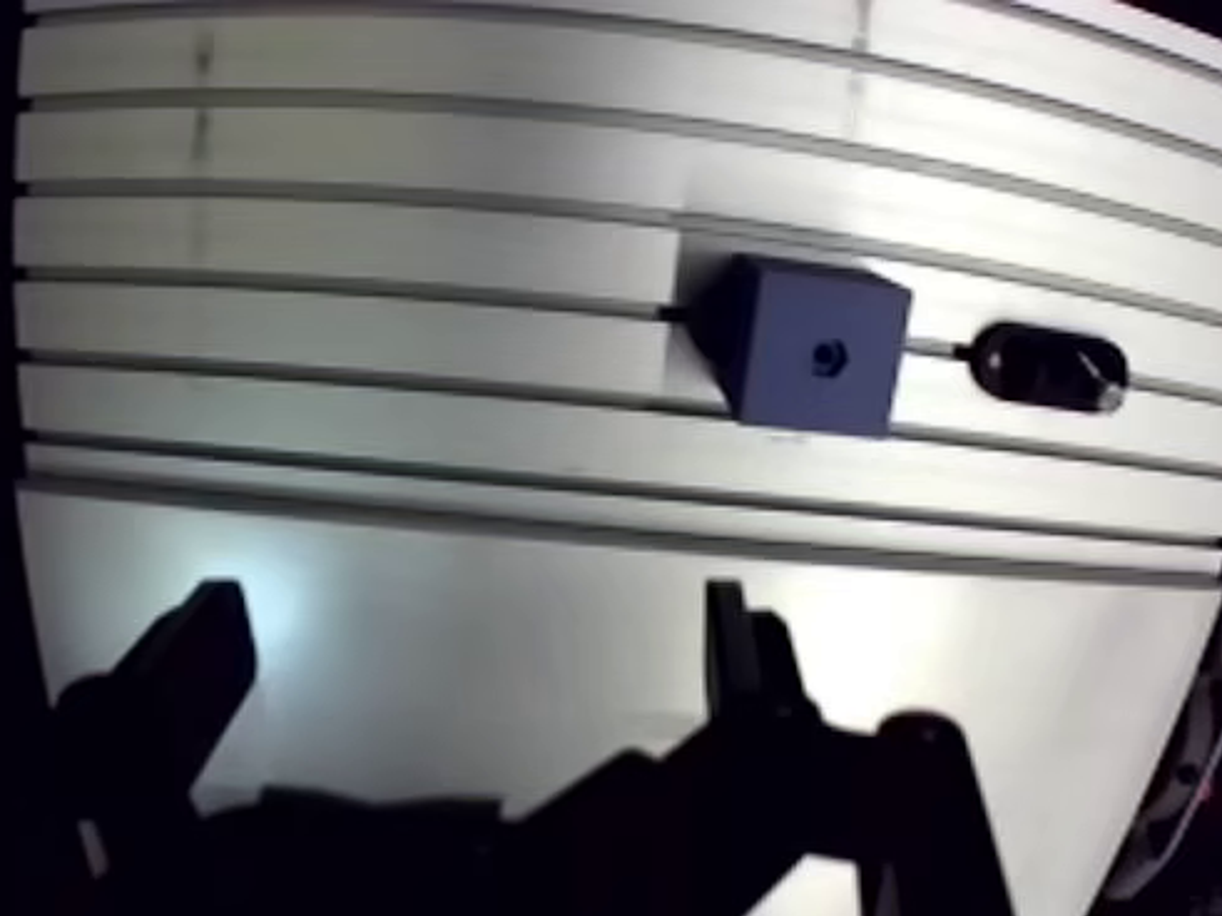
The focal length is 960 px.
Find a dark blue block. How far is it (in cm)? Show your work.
Location: (795, 322)
Edges: (783, 428), (804, 265)
Size in pixels = sqrt((804 - 783)^2 + (428 - 265)^2) = 164 px
True size ≈ 7.7 cm
Distance = focal length * true size / size in pixels = 960 * 7.7 / 164 = 45.1 cm
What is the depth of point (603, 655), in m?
0.55
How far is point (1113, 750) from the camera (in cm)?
61.2
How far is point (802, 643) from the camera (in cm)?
56.5
